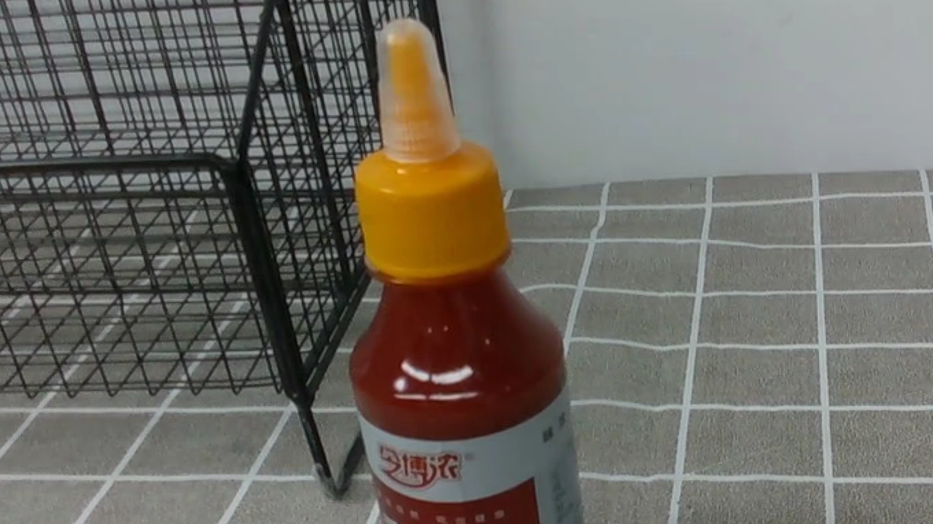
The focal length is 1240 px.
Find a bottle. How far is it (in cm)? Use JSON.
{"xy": [458, 358], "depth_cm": 27.5}
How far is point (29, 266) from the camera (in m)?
0.565
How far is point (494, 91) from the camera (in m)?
0.576
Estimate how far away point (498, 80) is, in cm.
57.2
